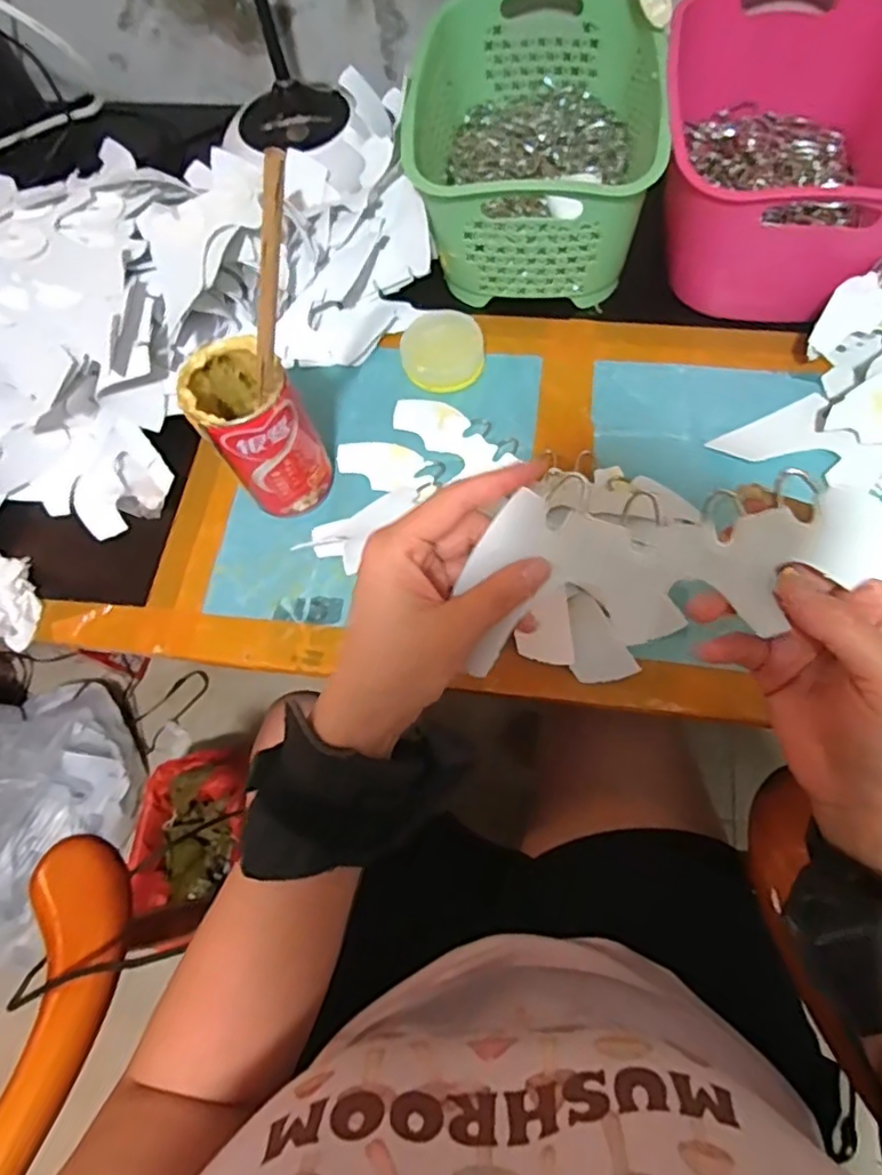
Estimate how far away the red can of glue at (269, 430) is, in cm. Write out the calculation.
Endpoints: (197, 351), (322, 501)
Actual span ≈ 13.5 cm
Apparent span = sqrt((322 - 197)^2 + (501 - 351)^2) = 195 px
Focal length ≈ 660 px
Depth = focal length * actual span / apparent span = 660 * 13.5 / 195 = 45.7 cm
